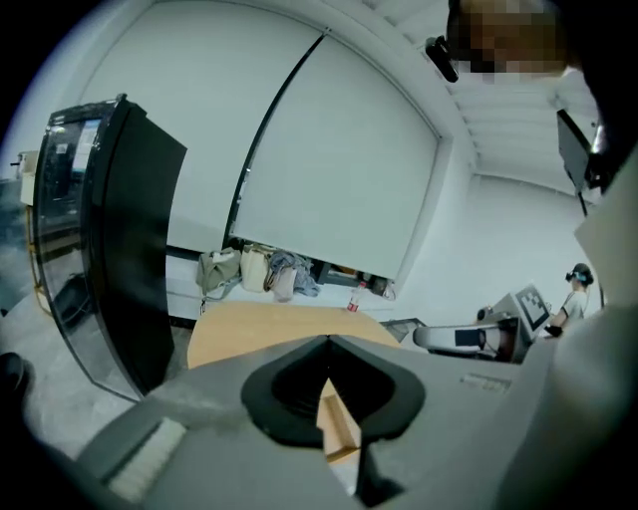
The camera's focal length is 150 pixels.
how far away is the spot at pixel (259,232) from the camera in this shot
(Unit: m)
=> about 1.020 metres
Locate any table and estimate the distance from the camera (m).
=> (259,330), 0.525 metres
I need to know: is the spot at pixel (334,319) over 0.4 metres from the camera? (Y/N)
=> Y
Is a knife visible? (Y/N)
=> N
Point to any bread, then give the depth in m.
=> can't see any bread
